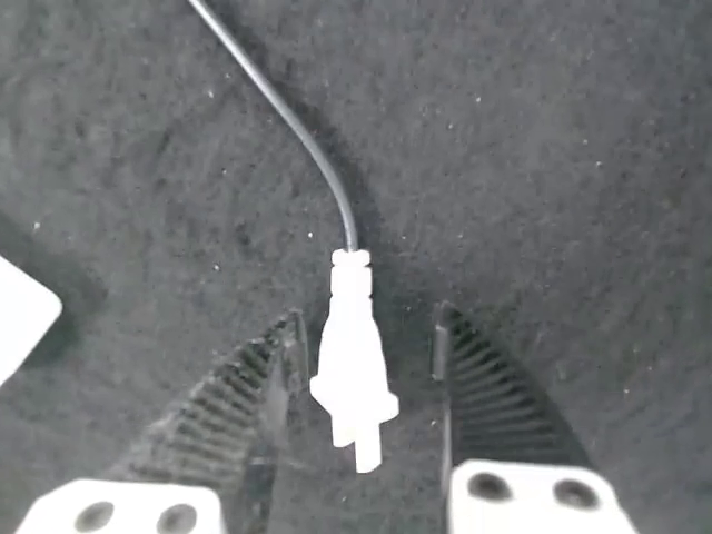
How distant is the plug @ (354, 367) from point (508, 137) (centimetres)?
Approx. 6.2 centimetres.
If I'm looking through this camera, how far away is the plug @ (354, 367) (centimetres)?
Approx. 11.1 centimetres.
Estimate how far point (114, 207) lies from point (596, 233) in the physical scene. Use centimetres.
Approx. 11.4 centimetres.
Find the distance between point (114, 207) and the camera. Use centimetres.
Approx. 11.9 centimetres.
